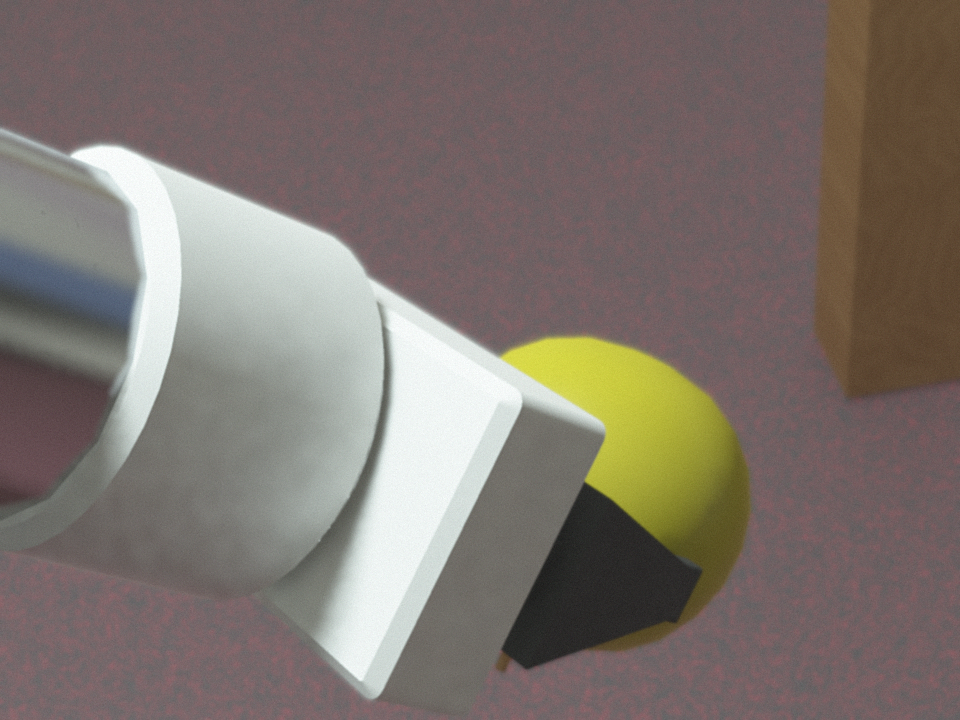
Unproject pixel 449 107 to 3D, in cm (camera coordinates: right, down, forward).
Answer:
(-3.2, -26.7, 212.2)

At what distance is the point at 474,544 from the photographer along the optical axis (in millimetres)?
312

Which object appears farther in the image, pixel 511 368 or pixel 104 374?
pixel 511 368

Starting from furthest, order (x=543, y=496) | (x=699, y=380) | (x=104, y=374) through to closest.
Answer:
1. (x=699, y=380)
2. (x=543, y=496)
3. (x=104, y=374)

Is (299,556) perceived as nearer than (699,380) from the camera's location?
Yes

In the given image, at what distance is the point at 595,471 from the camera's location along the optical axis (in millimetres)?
371

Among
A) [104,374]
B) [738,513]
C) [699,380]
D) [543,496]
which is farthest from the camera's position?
[699,380]

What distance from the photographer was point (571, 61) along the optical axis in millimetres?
2174

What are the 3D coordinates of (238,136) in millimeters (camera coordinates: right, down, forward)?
(-253, -235, 2109)

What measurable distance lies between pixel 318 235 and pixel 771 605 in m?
1.261

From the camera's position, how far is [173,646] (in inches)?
61.63

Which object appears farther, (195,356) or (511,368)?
(511,368)

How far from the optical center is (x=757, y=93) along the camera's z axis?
210.0cm

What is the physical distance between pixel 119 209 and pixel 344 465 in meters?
0.054

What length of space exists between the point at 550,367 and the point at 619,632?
56 millimetres

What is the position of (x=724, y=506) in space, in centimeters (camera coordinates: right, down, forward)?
(4.6, 2.8, 38.2)

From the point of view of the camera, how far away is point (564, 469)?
31.8cm

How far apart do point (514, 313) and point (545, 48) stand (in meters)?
0.460

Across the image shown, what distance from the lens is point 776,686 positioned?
4.893 feet

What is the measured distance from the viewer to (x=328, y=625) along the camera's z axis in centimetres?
32.1

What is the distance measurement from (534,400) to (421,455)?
0.81 inches

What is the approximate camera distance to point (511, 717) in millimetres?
1487
